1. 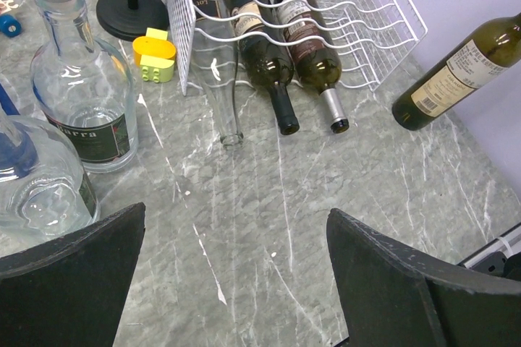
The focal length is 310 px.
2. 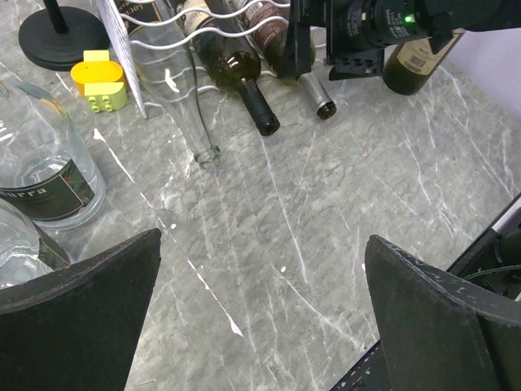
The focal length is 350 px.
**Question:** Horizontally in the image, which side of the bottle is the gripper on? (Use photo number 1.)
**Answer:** Right.

